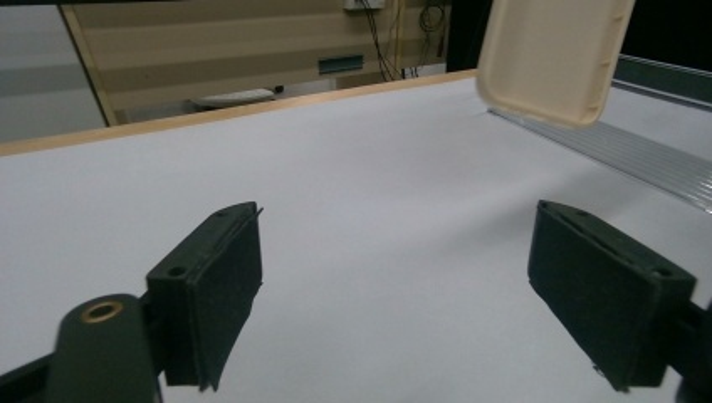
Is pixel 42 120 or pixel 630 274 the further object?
pixel 42 120

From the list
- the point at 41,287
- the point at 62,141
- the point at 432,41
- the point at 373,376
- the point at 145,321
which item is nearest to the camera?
the point at 145,321

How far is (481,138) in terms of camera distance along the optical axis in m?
0.376

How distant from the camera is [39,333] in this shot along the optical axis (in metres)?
0.179

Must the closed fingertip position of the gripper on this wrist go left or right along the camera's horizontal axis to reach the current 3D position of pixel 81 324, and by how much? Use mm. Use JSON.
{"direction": "left", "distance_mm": 56}

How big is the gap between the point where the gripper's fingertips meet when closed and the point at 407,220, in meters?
0.149

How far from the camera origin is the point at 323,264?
0.222 m

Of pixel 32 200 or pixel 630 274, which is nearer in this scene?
pixel 630 274

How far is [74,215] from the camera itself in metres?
0.260

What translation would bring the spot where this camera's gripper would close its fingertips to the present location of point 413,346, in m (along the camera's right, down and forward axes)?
(0.018, 0.064, 0.062)

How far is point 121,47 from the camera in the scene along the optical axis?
116.9 centimetres

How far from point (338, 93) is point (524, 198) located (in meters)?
0.354

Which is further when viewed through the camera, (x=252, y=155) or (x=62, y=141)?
(x=62, y=141)

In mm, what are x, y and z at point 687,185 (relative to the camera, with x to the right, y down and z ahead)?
(274, -13, 297)

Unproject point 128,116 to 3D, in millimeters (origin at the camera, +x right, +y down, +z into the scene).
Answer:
(-867, -322, 1383)

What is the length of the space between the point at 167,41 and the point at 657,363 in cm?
145.9

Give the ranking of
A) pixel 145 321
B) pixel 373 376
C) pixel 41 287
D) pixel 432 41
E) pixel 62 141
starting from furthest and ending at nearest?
pixel 432 41, pixel 62 141, pixel 41 287, pixel 373 376, pixel 145 321

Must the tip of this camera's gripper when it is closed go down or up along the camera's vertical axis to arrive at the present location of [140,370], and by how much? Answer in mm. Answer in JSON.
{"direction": "down", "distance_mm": 17}

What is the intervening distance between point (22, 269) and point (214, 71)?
1.282m

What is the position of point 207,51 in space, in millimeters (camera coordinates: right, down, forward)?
(-527, -535, 1294)

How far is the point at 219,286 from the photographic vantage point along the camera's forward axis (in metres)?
0.075

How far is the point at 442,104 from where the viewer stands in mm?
459

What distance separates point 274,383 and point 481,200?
198mm

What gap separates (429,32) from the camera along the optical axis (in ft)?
5.489

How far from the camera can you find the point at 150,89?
4.180 feet

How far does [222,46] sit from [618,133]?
4.236 feet

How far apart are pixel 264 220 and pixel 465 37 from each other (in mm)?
1401
